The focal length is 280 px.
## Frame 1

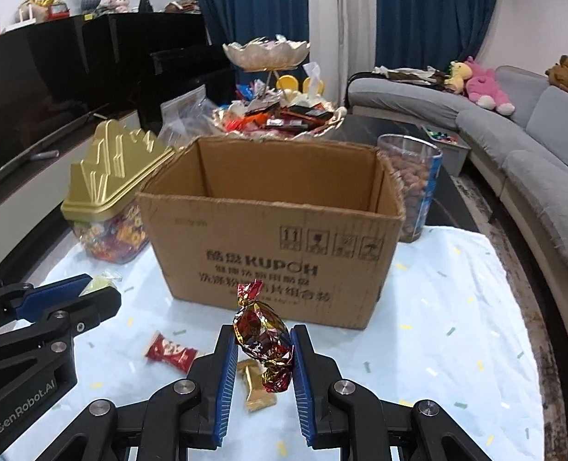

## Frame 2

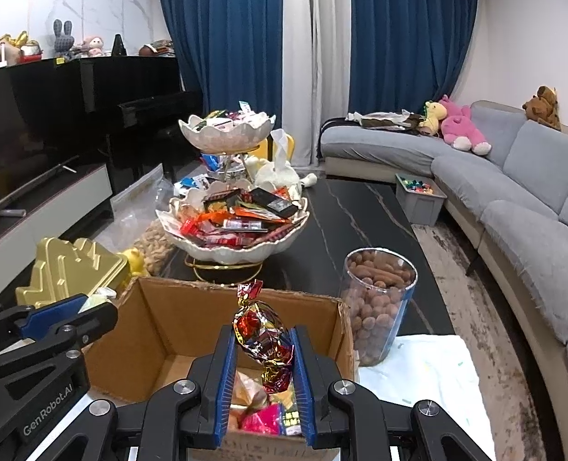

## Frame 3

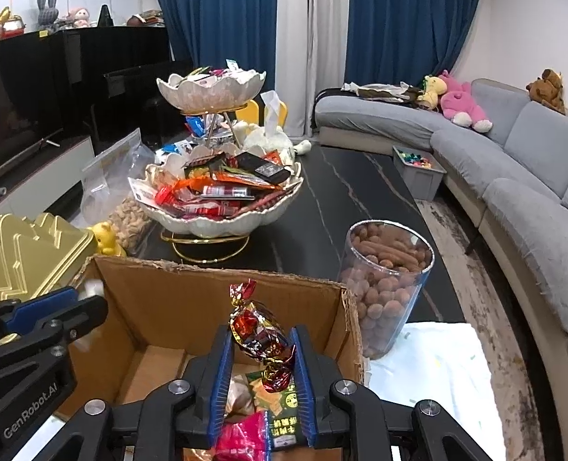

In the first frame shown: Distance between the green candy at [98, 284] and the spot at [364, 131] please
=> approx. 34.3 inches
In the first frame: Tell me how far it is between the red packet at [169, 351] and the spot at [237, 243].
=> approx. 5.2 inches
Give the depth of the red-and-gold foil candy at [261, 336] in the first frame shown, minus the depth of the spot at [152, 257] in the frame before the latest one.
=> -17.7 inches
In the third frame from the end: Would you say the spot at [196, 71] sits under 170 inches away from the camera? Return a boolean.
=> true
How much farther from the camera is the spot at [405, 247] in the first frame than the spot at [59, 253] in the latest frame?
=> 4.7 inches
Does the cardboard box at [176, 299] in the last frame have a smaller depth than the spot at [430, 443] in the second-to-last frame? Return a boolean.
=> false
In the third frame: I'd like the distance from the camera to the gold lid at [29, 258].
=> approx. 9.2 inches
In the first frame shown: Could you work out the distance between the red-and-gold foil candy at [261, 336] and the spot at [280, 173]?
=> approx. 11.0 inches
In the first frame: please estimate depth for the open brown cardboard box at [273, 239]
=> approx. 9.1 inches
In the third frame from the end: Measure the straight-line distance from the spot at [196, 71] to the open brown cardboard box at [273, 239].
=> approx. 85.6 inches
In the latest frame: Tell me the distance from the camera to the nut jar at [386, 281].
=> approx. 10.0 inches
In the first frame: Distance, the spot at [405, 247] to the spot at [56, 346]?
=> approx. 16.6 inches
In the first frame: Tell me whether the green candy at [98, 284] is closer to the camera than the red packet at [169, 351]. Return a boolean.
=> true
